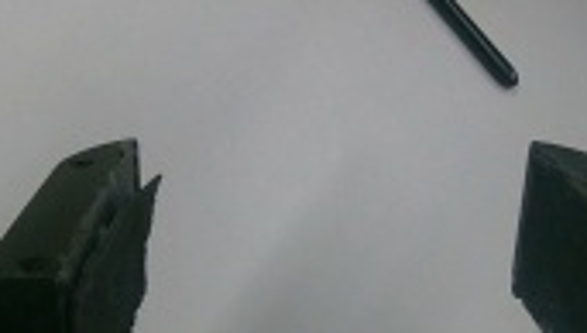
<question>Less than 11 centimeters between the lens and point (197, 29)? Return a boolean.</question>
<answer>False</answer>
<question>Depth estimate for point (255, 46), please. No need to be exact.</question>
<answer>Roughly 22 centimeters</answer>
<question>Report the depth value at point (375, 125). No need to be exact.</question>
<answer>Roughly 22 centimeters</answer>
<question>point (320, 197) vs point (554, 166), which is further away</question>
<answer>Point (320, 197)</answer>
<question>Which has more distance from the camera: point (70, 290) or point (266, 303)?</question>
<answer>Point (266, 303)</answer>
